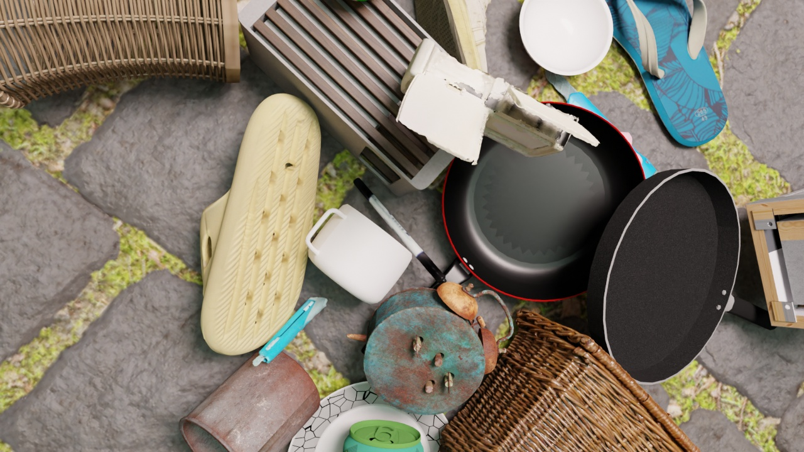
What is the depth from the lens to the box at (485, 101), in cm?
45.6
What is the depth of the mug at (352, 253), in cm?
58.6
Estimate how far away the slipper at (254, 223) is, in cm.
58.4
